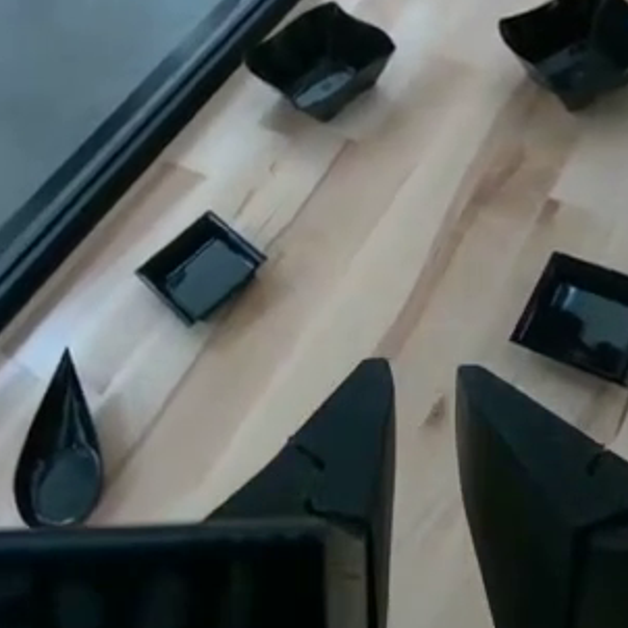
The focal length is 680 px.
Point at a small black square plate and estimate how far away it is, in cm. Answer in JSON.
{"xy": [591, 319], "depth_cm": 35.2}
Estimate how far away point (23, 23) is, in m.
2.340
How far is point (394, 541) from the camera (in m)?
0.319
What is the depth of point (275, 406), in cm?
37.0
